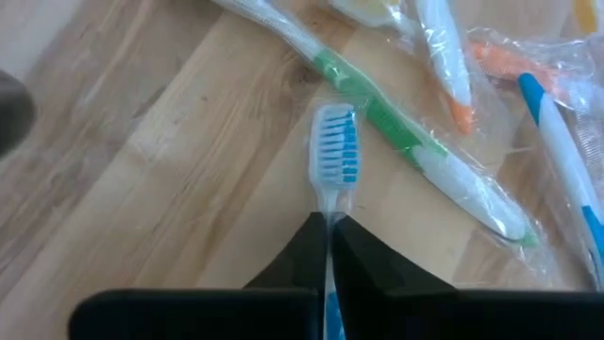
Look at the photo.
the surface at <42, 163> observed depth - 8.9 centimeters
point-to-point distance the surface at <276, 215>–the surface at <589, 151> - 14.9 centimeters
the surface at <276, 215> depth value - 10.5 centimeters
